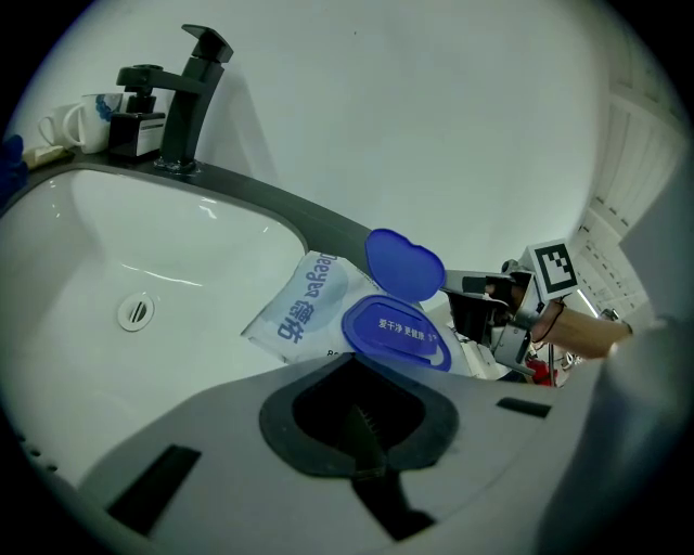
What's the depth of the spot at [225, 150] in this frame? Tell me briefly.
Around 186 mm.

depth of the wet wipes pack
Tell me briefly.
Somewhere near 101 mm.

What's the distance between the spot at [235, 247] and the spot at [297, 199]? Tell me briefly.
Somewhere around 138 mm.

